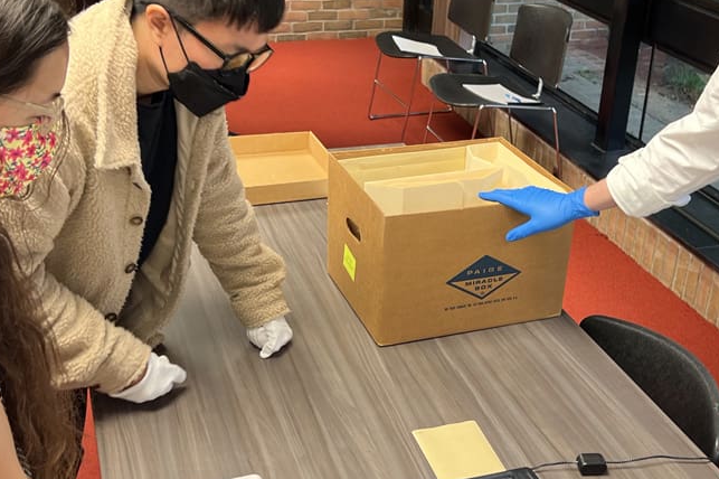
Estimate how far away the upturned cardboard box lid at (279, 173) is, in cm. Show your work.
Endpoints: (237, 168), (328, 168)
Actual size ≈ 26.5 cm
Size in pixels = 328 − 237 = 91 px
Focal length ≈ 940 px
Distance = focal length × actual size / size in pixels = 940 × 26.5 / 91 = 273.7 cm
